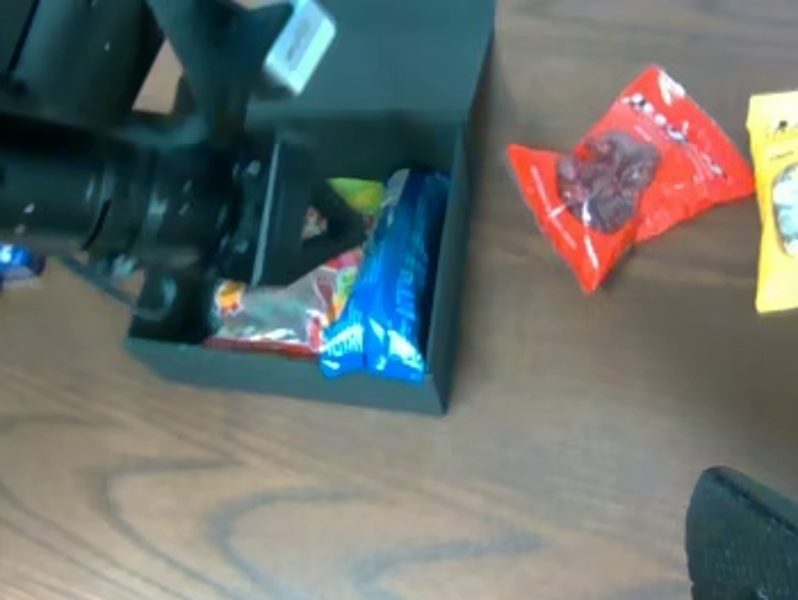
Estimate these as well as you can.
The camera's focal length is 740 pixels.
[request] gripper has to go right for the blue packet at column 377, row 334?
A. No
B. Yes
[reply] B. Yes
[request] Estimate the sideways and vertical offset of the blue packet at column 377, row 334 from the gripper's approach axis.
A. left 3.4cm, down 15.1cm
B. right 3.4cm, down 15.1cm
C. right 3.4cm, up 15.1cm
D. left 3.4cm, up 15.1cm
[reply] B. right 3.4cm, down 15.1cm
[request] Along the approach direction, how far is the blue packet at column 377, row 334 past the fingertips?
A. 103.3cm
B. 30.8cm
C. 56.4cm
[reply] B. 30.8cm
